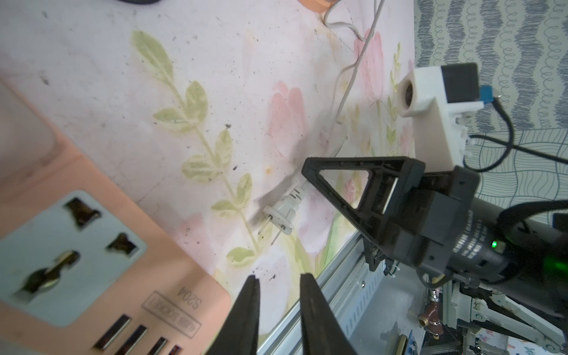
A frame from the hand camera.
Question: How much distance separates the camera from the surface at column 382, row 128? Round it.
Answer: ~0.34m.

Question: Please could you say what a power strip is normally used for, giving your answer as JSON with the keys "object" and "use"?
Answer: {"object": "power strip", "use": "supplying electricity to plugged-in devices"}

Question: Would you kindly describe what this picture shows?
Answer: A black gripper is over a floral tabletop where a pale two-pin plug with a cord lies near a peach-orange power strip.

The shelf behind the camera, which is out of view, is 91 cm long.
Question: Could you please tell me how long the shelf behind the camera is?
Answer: The shelf behind the camera is 91 cm long.

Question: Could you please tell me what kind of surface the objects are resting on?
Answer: They are resting on a pale tabletop printed with pink flowers and green leaves.

Question: Would the two-pin plug located at column 281, row 212 be farther from the viewpoint than the peach-orange power strip located at column 77, row 245?
Answer: Yes.

Question: What's the depth to the surface at column 53, row 180? Round it.
Answer: ~0.07m.

Question: the surface at column 82, row 35 or the surface at column 275, row 174 nearer to camera
Answer: The surface at column 82, row 35.

